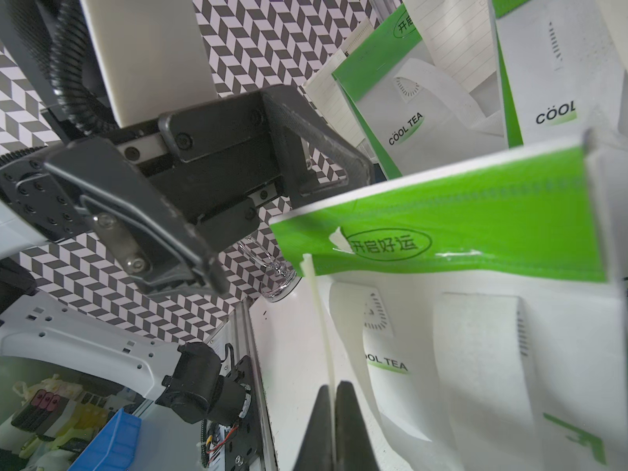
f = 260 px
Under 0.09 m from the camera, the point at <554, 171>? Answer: Yes
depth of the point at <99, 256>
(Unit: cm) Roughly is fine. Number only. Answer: 59
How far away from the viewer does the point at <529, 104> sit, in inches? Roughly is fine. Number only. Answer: 6
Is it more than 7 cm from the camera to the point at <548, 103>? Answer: Yes
